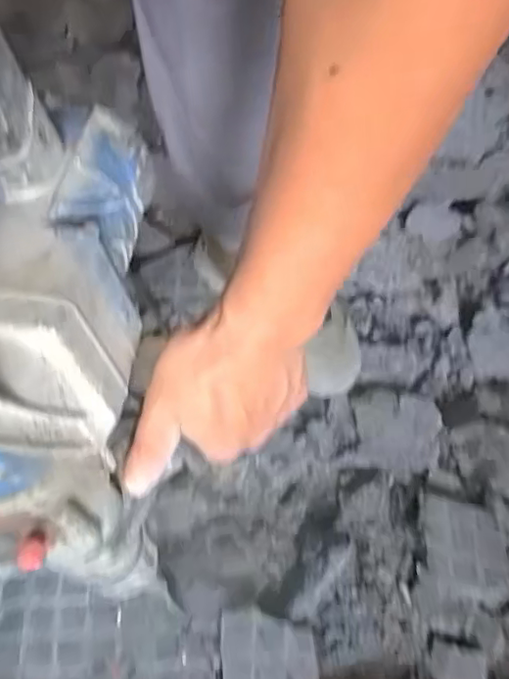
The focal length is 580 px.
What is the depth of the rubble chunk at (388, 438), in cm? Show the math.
Edges: (355, 430), (442, 430)
Physical span: about 8.8 cm
Span in pixels = 442 - 355 = 87 px
Distance from the camera = focal length * physical span / span in pixels = 580 * 8.8 / 87 = 58.7 cm
